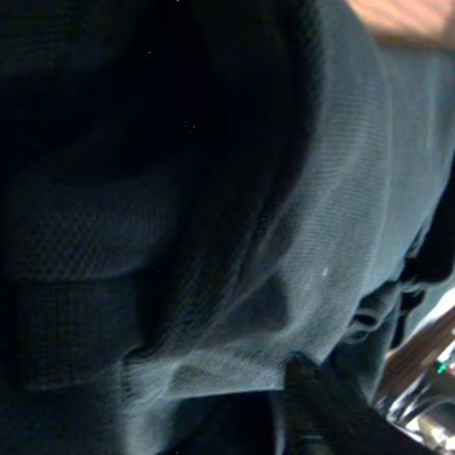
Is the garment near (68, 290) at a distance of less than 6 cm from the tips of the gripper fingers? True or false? True.
